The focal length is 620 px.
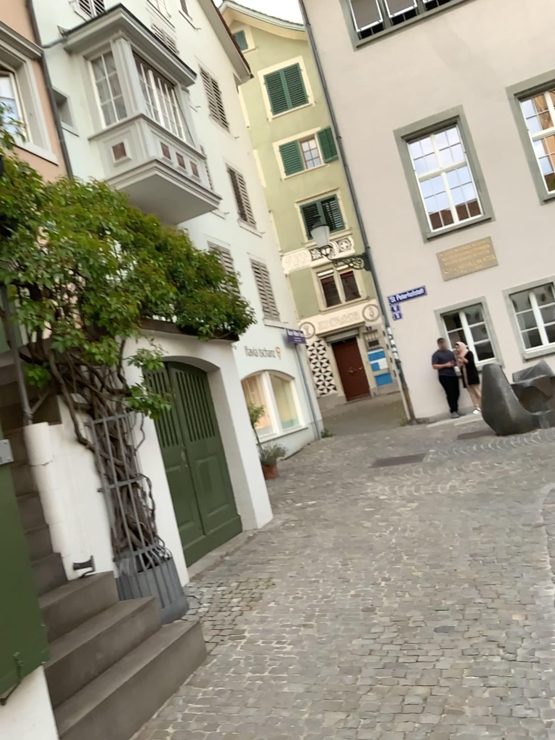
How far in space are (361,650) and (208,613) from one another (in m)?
1.32

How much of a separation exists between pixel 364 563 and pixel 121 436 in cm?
212

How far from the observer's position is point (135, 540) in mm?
4434

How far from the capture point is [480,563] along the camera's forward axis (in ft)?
14.6

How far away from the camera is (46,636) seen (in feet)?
9.86

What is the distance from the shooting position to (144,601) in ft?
12.2

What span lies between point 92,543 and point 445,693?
246 centimetres

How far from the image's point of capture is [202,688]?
3.26 m

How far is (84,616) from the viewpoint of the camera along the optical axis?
335 centimetres

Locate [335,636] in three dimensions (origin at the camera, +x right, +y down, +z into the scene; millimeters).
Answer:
(332, 1569, 3635)

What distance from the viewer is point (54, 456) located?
4.02 m

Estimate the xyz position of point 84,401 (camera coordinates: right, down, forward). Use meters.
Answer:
(-1.36, 0.24, 4.33)

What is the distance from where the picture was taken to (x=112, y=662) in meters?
3.17

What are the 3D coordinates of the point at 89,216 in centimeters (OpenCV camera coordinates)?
(-135, -108, 444)

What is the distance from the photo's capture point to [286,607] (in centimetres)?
421
